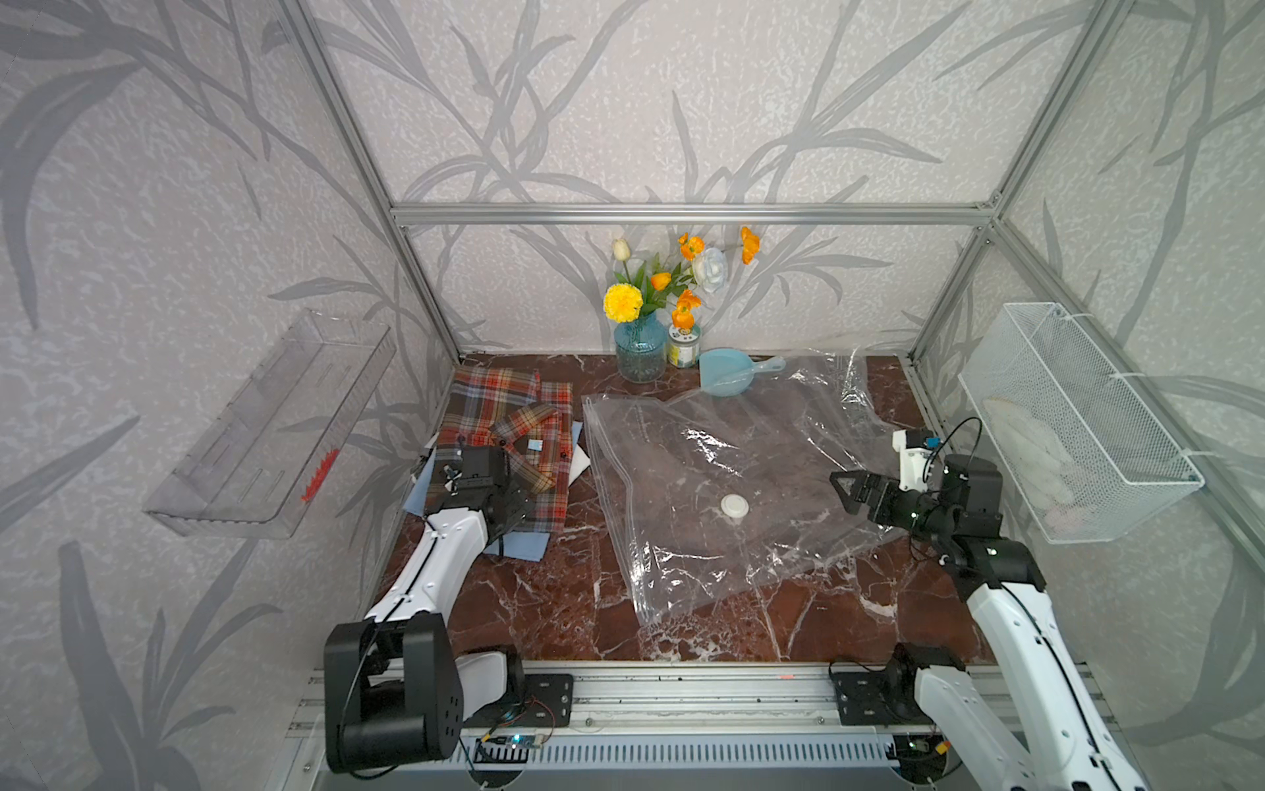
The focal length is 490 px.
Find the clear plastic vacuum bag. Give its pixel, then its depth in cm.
(715, 505), 96.3 cm
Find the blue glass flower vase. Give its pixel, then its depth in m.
(641, 341), 1.111 m
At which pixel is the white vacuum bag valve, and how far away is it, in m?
(733, 505), 0.949 m
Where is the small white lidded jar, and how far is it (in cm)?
(682, 345), 116.2 cm
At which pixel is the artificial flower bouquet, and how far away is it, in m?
(750, 244), 0.952 m
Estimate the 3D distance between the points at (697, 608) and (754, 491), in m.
0.262
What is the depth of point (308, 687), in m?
0.770
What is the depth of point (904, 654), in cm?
67.8
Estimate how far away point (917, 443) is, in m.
0.689
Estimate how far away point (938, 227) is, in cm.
100.9
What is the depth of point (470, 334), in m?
1.228
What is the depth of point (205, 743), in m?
0.607
